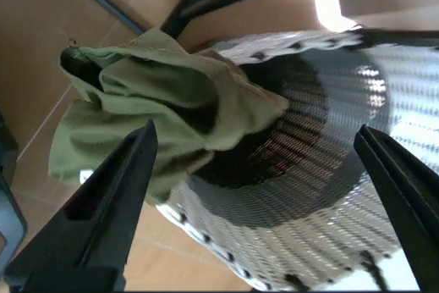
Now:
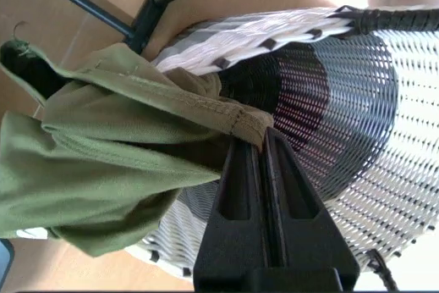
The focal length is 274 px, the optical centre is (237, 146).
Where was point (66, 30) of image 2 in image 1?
[96, 31]
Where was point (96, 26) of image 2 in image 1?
[124, 31]
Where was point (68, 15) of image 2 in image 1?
[99, 18]
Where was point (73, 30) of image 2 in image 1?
[102, 31]
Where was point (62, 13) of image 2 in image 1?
[95, 15]
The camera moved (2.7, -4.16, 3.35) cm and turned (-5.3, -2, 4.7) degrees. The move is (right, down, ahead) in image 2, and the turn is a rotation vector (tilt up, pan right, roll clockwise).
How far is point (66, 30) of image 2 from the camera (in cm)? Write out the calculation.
Match in image 1: (96, 31)
Lens distortion: small
With the camera's turn undone = (96, 31) rotated by (5.3, 2, -4.7) degrees = (92, 14)
Disparity in x = 92 - 66 = 26 px
Pixels from centre = 92 - 237 = -145 px
Depth = (focal length * move right - pixels from centre * move ahead) / disparity = (274 * 2.7 - (-145) * 3.35) / 26 = (739.8 - (-485.75)) / 26 = 1225.55 / 26 = 47.1 cm
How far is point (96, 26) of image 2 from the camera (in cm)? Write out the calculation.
Match in image 1: (124, 31)
Lens distortion: small
With the camera's turn undone = (124, 31) rotated by (5.3, 2, -4.7) degrees = (120, 12)
Disparity in x = 120 - 96 = 24 px
Pixels from centre = 120 - 237 = -117 px
Depth = (focal length * move right - pixels from centre * move ahead) / disparity = (274 * 2.7 - (-117) * 3.35) / 24 = (739.8 - (-391.95)) / 24 = 1131.75 / 24 = 47.2 cm
